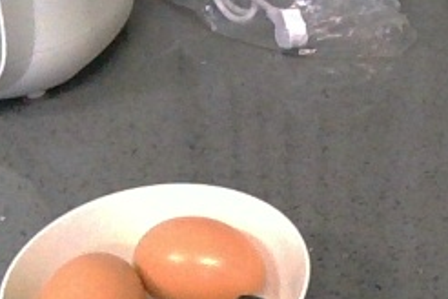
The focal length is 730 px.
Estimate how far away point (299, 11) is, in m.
0.57
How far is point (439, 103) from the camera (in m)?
0.51
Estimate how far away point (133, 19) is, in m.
0.64
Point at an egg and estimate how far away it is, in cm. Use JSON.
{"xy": [193, 261], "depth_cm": 30.5}
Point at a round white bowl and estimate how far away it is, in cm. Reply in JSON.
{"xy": [108, 225], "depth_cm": 32.1}
